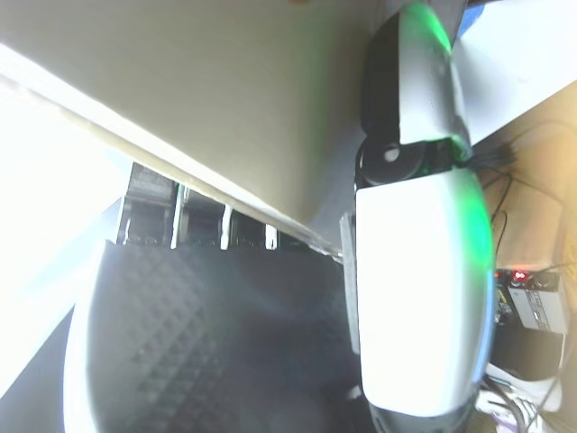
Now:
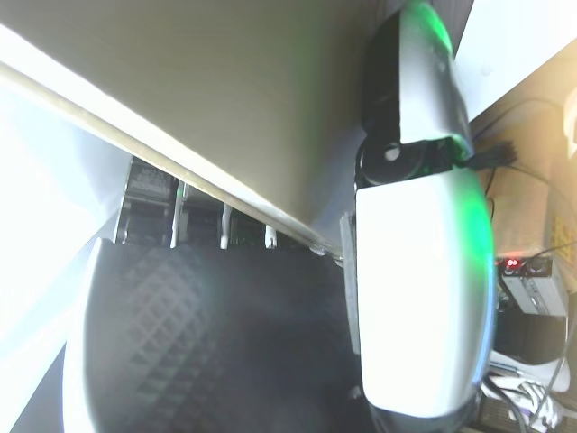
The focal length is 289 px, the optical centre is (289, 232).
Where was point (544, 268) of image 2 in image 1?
[550, 283]
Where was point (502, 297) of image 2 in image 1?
[505, 309]
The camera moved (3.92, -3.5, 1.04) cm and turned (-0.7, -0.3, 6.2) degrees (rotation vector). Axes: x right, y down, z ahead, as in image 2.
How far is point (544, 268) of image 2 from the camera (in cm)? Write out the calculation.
Match in image 1: (550, 283)
Lens distortion: too large to triangulate
Depth by eye ≈ 59.3 cm
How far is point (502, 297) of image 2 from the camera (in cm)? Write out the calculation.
Match in image 1: (505, 309)
Lens distortion: too large to triangulate
Depth by eye ≈ 72.0 cm
